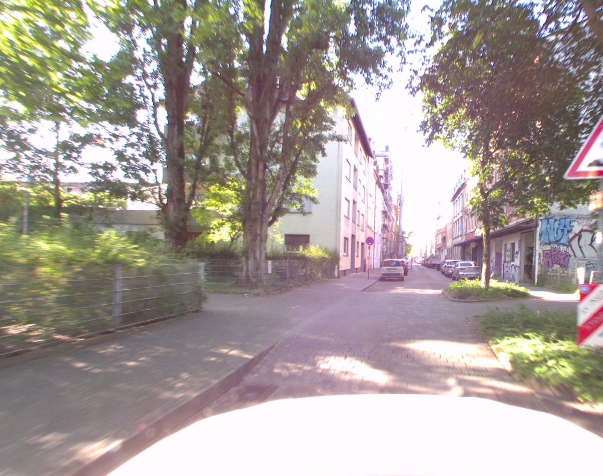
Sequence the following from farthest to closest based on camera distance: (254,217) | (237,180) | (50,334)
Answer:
(237,180)
(254,217)
(50,334)

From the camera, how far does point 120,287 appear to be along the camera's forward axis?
6498mm

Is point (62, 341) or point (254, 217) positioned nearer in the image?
point (62, 341)

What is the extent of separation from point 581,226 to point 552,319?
16.9 metres

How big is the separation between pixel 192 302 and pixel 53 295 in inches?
115

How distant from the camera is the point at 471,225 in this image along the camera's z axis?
41038 millimetres

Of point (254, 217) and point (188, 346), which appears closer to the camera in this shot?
point (188, 346)

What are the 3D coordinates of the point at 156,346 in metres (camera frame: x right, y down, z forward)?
(-2.06, 1.59, 5.68)

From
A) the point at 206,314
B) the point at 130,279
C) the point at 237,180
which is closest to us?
the point at 130,279

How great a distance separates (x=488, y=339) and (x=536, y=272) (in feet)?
55.9

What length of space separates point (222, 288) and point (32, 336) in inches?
323

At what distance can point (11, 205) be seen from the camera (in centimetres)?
1792

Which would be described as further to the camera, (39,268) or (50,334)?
(50,334)

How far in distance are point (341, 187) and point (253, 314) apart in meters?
16.5

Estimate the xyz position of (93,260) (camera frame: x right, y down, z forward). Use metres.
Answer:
(-3.02, 0.36, 6.09)

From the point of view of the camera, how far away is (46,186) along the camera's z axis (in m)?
18.7

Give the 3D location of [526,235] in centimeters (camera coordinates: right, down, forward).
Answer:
(1482, -22, 2110)

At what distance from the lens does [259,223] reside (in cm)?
1429

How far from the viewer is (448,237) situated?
66.2 meters

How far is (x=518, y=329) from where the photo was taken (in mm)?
4732

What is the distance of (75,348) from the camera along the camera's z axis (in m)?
5.49

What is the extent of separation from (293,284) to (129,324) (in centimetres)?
850

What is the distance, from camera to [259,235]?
14.3 m
